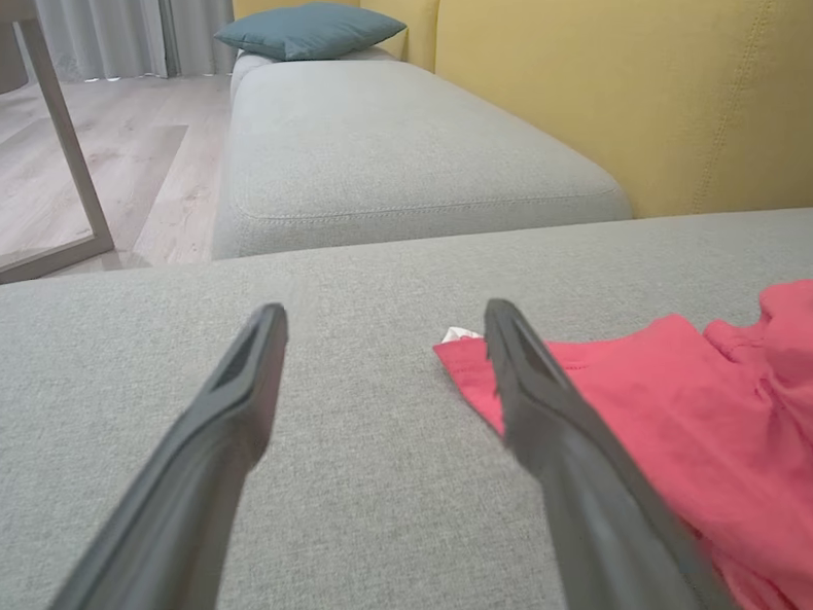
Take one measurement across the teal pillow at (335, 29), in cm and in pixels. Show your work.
Physical size ≈ 65.7 cm
Edges: (215, 34), (404, 27)
Size in pixels = sqrt((404 - 215)^2 + (34 - 27)^2) = 189 px
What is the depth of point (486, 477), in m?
0.226
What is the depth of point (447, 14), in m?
1.434
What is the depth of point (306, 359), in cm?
29.6
